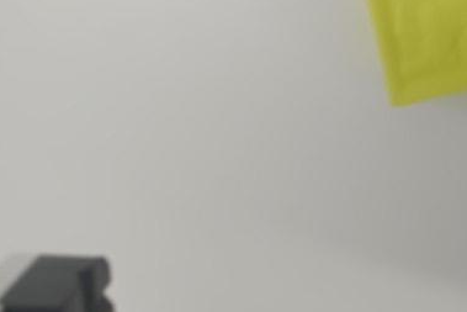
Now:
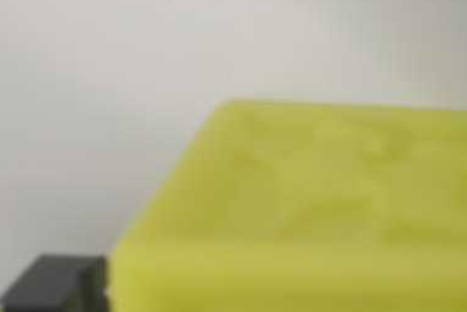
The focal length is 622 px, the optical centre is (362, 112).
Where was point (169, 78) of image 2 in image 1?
out of view
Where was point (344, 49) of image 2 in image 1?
out of view
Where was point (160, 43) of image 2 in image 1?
out of view
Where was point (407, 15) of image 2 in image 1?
out of view
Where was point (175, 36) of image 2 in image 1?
out of view
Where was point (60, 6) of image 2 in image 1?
out of view
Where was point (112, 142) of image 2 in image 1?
out of view
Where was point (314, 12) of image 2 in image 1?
out of view
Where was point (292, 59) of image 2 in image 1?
out of view
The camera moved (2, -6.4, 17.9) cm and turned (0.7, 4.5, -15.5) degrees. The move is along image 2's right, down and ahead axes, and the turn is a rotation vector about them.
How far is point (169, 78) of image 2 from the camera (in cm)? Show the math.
Match in image 1: out of view, so can't triangulate
Depth by eye ~ 11.2 cm
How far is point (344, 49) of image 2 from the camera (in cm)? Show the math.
Match in image 1: out of view, so can't triangulate
Depth by eye ~ 11.0 cm
